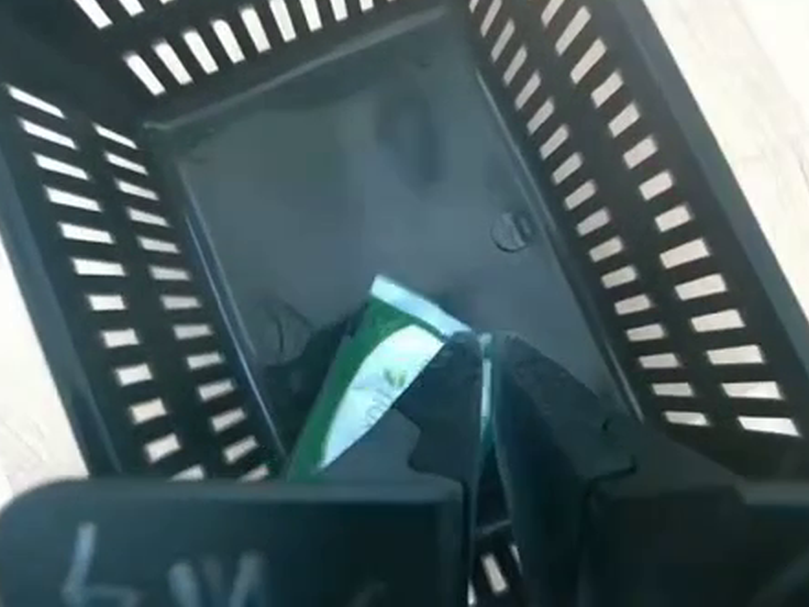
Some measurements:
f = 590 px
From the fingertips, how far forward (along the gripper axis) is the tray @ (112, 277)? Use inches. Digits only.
0.3
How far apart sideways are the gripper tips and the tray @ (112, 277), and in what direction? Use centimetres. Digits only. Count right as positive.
-6.9
